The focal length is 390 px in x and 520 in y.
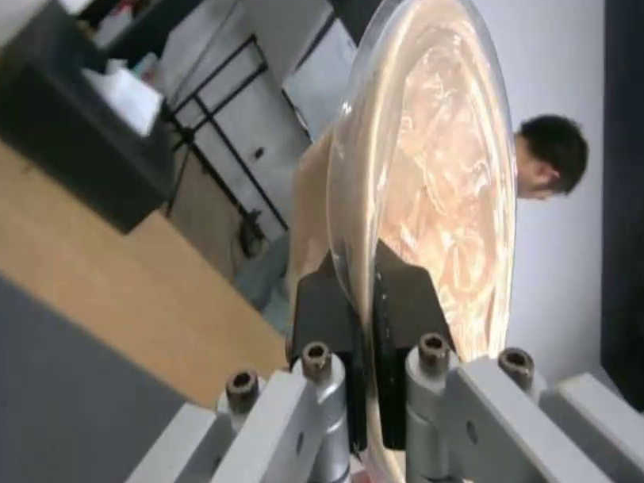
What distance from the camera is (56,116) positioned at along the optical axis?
432 millimetres

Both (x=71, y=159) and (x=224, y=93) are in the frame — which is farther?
(x=224, y=93)

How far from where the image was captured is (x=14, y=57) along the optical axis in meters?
0.405

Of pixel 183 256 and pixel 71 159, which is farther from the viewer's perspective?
pixel 183 256

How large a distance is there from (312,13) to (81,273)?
1222mm

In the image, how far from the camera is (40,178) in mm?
458

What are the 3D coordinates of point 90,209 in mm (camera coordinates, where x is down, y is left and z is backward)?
(-31, 306, -514)

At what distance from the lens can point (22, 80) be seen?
0.399 m

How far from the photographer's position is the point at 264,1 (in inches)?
61.54

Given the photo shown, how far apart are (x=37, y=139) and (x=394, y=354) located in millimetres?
493

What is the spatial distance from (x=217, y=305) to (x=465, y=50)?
2.023 ft

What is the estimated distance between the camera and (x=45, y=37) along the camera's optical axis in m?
0.419

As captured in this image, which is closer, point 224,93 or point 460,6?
point 460,6

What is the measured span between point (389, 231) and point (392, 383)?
0.077 meters

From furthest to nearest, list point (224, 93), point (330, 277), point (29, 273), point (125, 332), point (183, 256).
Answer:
point (224, 93), point (183, 256), point (125, 332), point (29, 273), point (330, 277)

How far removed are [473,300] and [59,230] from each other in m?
0.463

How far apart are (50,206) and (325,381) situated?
1.581 ft

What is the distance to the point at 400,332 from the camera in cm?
10.8

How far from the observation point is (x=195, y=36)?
2.530m

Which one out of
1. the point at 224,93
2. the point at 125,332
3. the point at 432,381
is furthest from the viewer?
the point at 224,93

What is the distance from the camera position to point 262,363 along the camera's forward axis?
0.779m

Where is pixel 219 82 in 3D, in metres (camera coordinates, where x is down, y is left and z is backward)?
(-0.853, 0.733, -2.778)

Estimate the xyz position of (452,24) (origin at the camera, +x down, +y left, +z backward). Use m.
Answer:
(-0.067, -0.054, -0.158)
